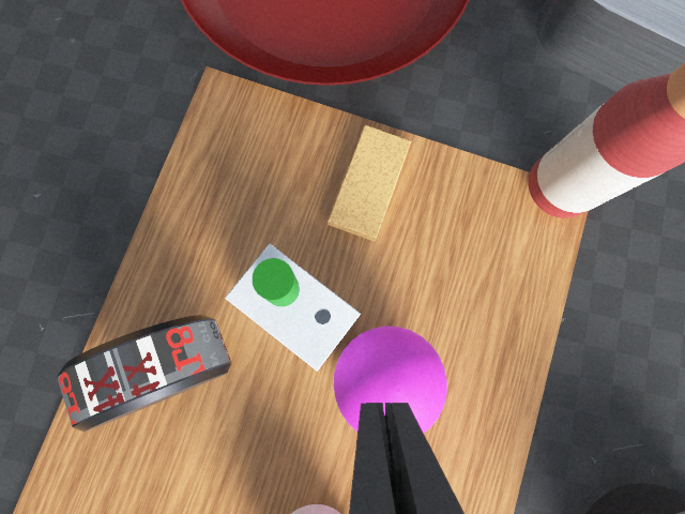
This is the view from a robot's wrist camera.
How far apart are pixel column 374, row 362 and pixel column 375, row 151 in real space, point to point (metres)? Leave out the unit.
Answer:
0.148
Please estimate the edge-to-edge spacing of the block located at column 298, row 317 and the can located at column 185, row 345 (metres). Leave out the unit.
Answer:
0.014
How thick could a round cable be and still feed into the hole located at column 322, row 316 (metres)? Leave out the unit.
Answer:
0.009
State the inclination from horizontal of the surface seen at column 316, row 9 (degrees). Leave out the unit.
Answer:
0
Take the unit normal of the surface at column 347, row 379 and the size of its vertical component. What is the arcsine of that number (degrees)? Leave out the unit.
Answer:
37
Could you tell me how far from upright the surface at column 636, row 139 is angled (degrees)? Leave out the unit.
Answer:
23
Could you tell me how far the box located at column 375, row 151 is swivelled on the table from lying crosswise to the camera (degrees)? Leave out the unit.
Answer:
70
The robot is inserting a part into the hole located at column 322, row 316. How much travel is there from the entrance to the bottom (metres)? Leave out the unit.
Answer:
0.011
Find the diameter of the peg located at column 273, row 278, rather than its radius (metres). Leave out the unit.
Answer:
0.019
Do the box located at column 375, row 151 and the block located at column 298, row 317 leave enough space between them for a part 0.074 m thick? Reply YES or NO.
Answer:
NO
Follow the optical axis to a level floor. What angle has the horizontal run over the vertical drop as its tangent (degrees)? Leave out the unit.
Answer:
10
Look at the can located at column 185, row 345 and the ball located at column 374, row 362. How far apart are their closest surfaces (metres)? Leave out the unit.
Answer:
0.059
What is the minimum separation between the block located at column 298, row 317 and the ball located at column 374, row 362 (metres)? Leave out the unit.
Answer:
0.005
